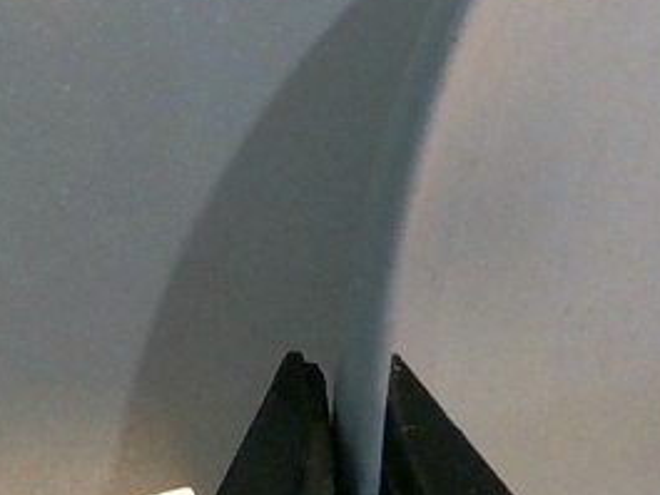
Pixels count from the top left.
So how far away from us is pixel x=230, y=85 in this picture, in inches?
4.9
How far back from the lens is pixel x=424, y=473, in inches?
3.3
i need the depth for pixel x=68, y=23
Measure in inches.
4.6
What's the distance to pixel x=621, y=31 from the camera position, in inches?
4.7
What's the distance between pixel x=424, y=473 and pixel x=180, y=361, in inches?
2.1
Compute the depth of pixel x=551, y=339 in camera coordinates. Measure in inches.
4.7
